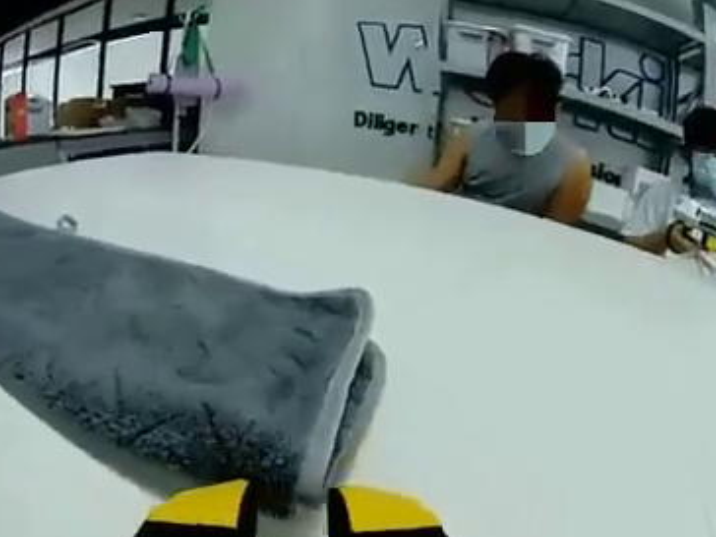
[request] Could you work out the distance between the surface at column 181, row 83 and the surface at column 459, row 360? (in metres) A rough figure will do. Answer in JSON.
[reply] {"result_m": 2.63}
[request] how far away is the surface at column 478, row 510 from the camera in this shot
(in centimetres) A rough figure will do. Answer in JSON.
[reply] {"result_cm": 15}
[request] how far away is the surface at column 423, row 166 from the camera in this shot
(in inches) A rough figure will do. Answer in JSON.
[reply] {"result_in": 99}
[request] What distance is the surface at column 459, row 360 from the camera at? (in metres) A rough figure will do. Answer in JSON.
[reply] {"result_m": 0.26}
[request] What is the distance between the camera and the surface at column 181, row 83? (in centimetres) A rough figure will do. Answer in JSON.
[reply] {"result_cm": 227}
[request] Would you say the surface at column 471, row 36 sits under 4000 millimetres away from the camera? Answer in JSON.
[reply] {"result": true}
